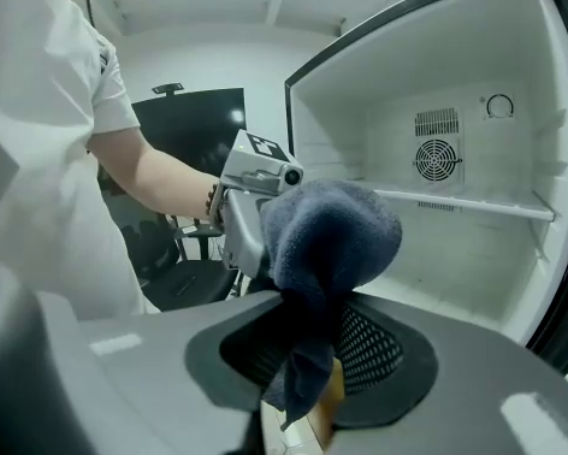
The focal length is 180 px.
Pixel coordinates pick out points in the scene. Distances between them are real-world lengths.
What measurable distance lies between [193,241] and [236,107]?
3.999 ft

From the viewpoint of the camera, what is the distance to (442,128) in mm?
224

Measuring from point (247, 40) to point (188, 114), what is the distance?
1.151m

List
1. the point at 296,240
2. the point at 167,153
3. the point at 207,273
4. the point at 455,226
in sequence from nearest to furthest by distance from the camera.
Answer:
the point at 296,240, the point at 455,226, the point at 207,273, the point at 167,153

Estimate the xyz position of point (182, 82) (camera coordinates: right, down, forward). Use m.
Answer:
(-1.092, -1.380, 1.414)

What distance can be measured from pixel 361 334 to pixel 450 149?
1.140 feet

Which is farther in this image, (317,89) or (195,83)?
(195,83)

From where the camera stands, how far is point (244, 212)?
0.139 meters

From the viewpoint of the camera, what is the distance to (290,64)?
60.47 inches

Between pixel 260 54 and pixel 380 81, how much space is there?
6.742ft

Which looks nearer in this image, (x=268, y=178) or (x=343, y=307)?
(x=343, y=307)

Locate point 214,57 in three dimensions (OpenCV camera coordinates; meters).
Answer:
(-0.809, -1.697, 1.390)

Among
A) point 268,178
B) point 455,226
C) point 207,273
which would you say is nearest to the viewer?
point 268,178

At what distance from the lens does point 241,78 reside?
151.2 centimetres

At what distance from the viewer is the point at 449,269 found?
0.929 feet

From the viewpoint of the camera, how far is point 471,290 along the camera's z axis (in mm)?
236

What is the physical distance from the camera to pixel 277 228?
100mm

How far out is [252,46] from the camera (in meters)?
1.412

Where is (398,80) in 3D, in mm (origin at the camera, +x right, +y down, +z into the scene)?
(185, -246, 204)

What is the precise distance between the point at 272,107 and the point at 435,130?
1.814m

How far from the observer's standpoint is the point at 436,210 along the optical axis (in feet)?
0.942

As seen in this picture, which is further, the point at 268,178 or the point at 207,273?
the point at 207,273

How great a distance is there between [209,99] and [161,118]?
43.0 cm
